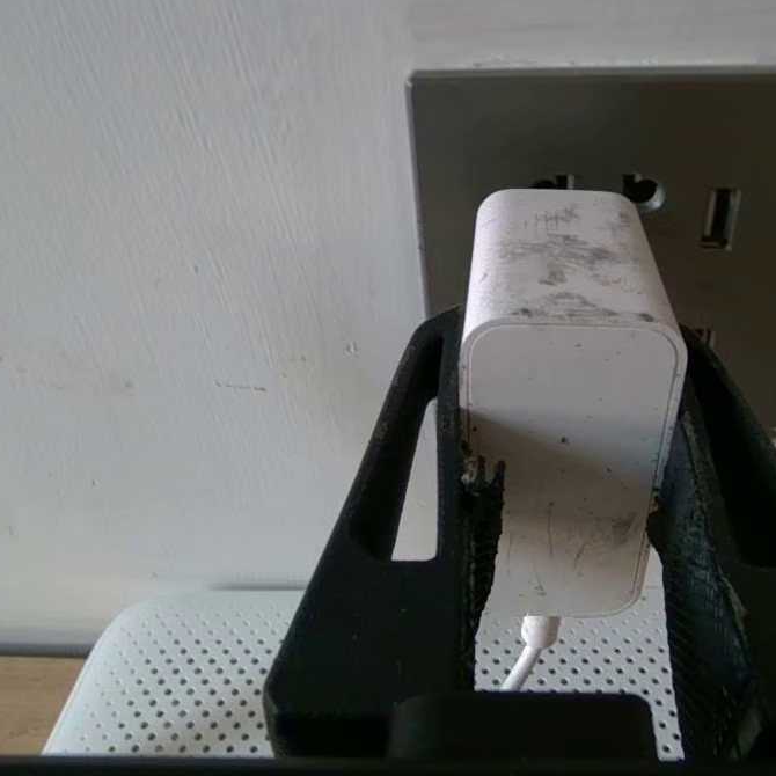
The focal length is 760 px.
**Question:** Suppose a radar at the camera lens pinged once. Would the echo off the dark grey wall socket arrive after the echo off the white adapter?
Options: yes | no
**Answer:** yes

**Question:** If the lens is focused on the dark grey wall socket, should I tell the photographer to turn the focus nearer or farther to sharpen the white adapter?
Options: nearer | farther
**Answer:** nearer

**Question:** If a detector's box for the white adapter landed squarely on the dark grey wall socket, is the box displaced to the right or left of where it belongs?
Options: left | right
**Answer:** right

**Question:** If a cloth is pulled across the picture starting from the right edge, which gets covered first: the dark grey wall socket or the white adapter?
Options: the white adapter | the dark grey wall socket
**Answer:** the dark grey wall socket

